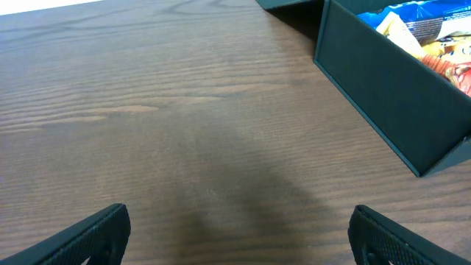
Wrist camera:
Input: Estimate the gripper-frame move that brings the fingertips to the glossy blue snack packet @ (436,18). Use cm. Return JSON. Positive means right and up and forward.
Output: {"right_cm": 20.7, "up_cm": 7.1, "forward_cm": 20.3}
